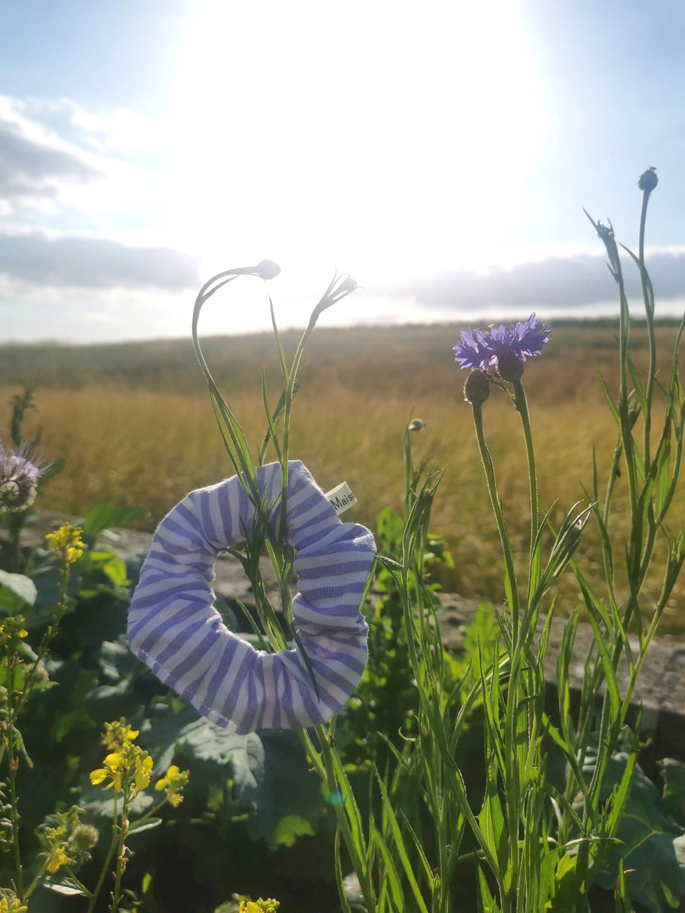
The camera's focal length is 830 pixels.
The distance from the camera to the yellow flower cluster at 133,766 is 15.3 inches.
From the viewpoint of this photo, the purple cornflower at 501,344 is 13.4 inches away.
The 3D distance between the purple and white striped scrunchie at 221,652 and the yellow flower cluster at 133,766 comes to 3.3 inches.
